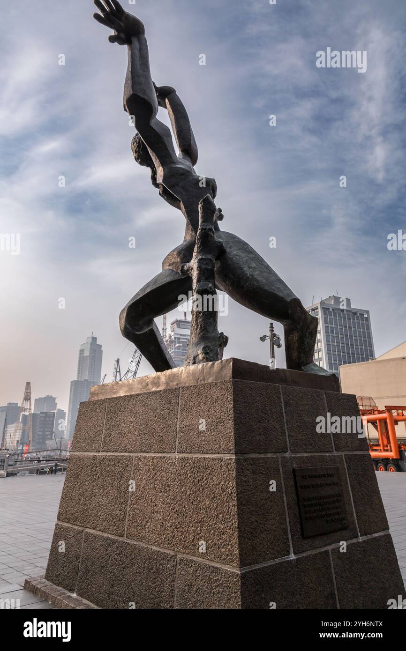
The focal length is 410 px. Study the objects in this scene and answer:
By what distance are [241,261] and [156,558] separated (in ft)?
8.76

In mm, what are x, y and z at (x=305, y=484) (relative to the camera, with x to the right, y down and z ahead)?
(748, 1157, 2965)

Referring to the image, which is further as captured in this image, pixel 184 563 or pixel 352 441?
pixel 352 441

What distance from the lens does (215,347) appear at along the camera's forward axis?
11.5ft

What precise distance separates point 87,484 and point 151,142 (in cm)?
369

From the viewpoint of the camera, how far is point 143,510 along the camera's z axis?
10.2 ft

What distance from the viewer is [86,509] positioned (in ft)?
12.0

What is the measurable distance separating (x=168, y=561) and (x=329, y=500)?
1265 millimetres

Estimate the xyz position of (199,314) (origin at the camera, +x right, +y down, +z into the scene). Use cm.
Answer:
(-4, -10, 369)

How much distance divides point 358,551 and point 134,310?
2971mm

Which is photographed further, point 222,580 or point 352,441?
point 352,441

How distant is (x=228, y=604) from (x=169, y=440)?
3.70 feet

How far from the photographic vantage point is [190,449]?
292 cm

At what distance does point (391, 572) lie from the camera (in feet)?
10.8

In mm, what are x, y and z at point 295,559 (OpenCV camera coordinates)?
(603, 1524, 2654)

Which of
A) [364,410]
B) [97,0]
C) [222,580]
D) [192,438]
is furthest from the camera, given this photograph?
[364,410]

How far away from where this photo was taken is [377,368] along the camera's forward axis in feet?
119

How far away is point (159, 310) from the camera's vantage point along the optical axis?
439cm

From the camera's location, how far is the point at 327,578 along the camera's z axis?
9.20ft

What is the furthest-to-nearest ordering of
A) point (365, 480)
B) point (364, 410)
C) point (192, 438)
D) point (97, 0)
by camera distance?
point (364, 410) > point (97, 0) > point (365, 480) > point (192, 438)

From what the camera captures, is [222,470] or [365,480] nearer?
[222,470]

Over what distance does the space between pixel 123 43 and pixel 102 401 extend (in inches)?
158
